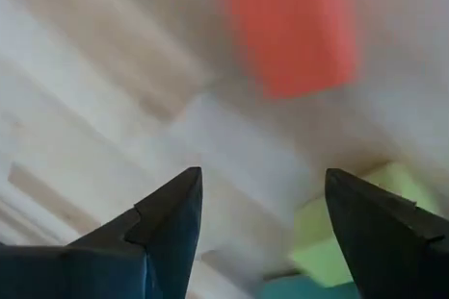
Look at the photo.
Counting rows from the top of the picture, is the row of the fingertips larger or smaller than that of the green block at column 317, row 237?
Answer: smaller
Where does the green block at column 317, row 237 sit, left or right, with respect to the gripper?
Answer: right
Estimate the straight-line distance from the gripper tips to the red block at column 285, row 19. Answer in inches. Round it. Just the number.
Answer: 2
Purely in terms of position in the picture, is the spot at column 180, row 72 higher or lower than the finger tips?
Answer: higher
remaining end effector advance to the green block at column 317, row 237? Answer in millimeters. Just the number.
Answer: 14
